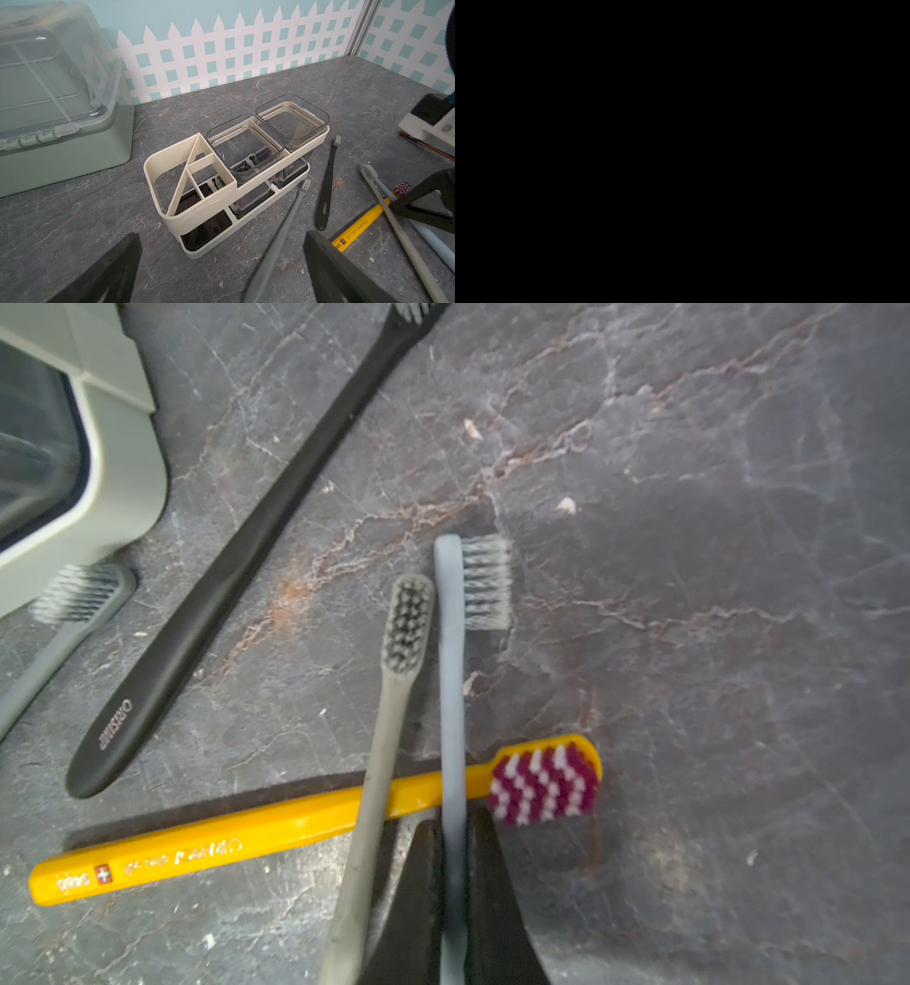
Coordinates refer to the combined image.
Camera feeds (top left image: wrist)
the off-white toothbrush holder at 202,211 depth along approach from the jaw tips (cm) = 5.1
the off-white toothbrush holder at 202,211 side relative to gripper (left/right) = left
